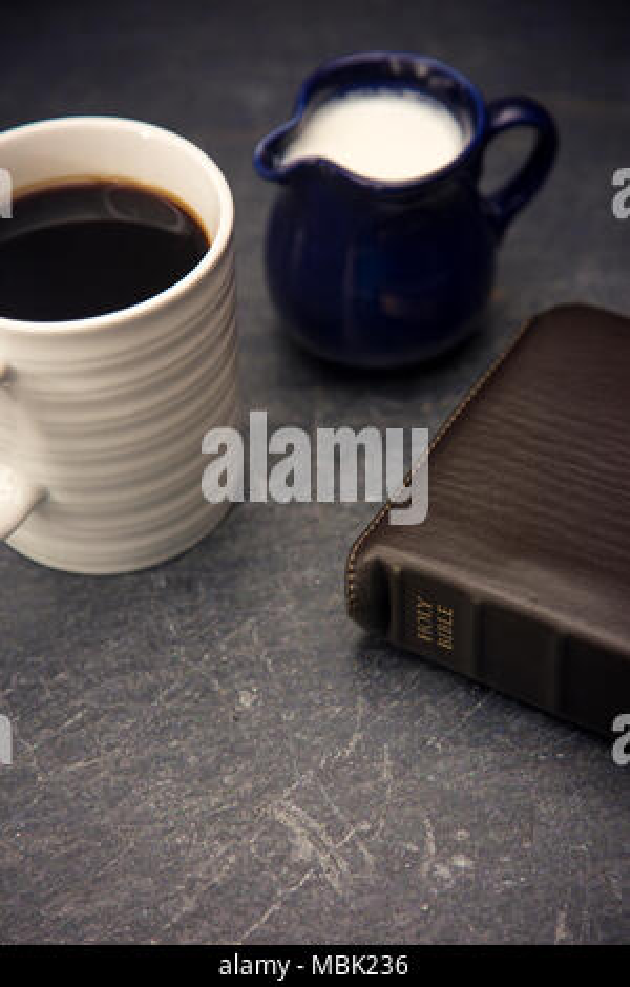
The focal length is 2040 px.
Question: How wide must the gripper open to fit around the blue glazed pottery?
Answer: 8.6 cm.

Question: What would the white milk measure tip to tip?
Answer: 5.4 cm.

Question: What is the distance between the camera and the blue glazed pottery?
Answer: 65.1 cm.

